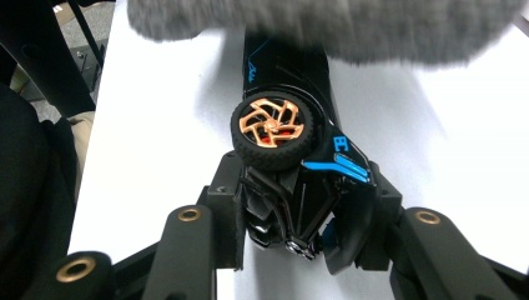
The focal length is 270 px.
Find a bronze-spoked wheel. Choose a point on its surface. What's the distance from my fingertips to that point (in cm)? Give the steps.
Where the fingertips would meet: pixel (285, 165), depth ~ 11.2 cm
Bronze-spoked wheel: pixel (272, 121), depth ~ 8.2 cm
Ahead = object depth - fingertip depth = 8.2 - 11.2 = -3.0 cm
Right of the fingertips ~ -0.6 cm
Down from the fingertips ~ -1.5 cm
Straight-line distance = sqrt(ahead**2 + right**2 + down**2) = sqrt((-3.0)**2 + (-0.6)**2 + (-1.5)**2) = 3.4 cm
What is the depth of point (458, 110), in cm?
14.8
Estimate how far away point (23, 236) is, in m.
0.182
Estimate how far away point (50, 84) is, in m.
0.396
